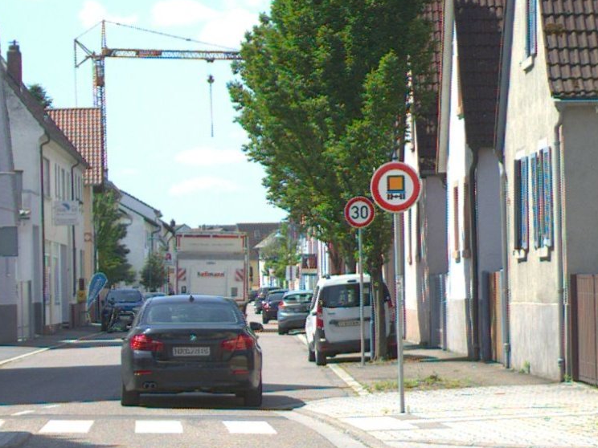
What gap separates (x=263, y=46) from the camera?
65.9 meters

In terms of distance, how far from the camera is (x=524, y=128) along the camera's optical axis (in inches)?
1877

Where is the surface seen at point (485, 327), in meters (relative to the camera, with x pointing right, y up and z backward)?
(3.85, -2.11, -56.56)

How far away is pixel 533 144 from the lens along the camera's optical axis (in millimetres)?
46876

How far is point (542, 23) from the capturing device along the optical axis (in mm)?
45435

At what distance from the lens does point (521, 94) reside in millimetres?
53439

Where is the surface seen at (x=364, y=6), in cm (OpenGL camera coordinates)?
(125, 414, -5272)

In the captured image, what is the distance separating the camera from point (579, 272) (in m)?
40.8

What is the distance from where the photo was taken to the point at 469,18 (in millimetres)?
57695

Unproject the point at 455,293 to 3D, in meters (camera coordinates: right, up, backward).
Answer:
(3.72, -1.64, -65.38)

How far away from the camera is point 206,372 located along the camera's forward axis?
35.3 metres

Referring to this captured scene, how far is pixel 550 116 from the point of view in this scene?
44.3 metres
